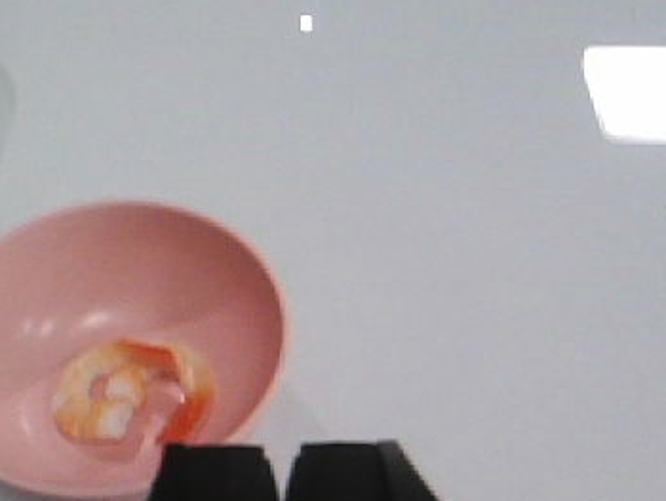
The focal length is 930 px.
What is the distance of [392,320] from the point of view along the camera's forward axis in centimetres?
42.7

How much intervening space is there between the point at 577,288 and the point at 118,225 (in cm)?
21.4

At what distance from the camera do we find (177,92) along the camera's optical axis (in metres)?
0.52

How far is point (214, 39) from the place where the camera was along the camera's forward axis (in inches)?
21.61

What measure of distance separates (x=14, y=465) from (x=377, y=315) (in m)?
0.17

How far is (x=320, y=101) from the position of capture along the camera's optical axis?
520 mm

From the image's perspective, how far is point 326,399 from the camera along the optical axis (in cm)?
39.8

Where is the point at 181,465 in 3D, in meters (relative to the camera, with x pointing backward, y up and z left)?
(-0.110, -0.025, 0.018)

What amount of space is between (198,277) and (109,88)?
172 mm

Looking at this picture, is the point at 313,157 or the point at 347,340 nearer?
the point at 347,340

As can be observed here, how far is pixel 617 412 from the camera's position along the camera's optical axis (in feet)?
1.33

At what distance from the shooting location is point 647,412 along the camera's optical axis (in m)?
0.41

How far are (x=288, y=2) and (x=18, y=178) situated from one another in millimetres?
206

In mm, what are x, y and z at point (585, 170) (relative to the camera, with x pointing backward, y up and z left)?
(-498, 41, -130)

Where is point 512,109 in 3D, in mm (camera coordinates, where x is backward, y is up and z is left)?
(-525, 77, -98)

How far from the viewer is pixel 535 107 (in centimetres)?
52.7

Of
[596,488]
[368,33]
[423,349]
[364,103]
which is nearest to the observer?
[596,488]

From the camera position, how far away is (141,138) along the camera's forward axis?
492mm

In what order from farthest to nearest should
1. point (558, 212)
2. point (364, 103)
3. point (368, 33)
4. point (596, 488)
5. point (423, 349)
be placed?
point (368, 33) > point (364, 103) > point (558, 212) > point (423, 349) > point (596, 488)

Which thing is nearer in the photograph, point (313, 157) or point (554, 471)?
point (554, 471)

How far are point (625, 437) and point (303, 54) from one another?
0.909 feet

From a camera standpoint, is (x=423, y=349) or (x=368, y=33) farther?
(x=368, y=33)

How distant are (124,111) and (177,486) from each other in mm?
423
